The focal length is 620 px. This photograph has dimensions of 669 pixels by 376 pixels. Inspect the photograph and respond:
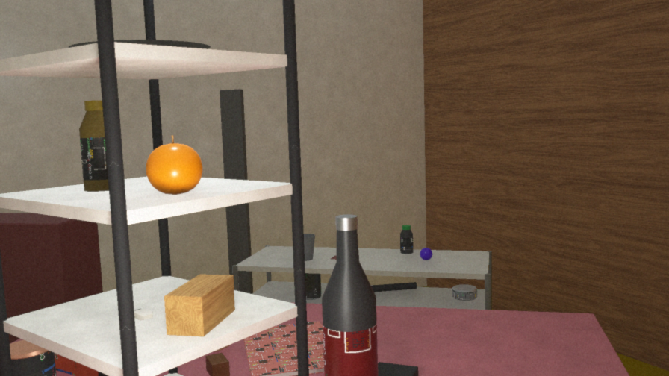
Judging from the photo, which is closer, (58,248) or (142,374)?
(142,374)

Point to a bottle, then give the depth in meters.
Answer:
[349,309], 0.832 meters

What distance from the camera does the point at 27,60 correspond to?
705mm

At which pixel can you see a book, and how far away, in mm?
[281,351], 1148 mm

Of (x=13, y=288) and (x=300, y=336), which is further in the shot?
(x=13, y=288)

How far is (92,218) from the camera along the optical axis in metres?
0.658

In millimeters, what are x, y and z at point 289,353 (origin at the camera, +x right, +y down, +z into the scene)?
(-82, 302, 1133)

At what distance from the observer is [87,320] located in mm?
818

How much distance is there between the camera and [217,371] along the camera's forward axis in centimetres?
105.5

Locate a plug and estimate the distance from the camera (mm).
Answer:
[142, 314], 810 mm

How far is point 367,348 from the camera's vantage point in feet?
2.776

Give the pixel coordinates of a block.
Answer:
(199, 305)

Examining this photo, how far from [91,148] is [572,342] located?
90.8 centimetres

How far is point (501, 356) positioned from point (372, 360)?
1.181ft

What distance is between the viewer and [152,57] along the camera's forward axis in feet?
2.126

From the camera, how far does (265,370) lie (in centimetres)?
106.4

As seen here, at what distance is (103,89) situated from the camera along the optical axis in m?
0.604

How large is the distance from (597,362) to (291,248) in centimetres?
145.8

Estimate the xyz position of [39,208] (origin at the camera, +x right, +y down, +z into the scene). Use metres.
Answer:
(-0.345, 0.024, 0.728)

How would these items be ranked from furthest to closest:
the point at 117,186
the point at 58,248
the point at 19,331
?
the point at 58,248
the point at 19,331
the point at 117,186

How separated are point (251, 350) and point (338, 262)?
396mm
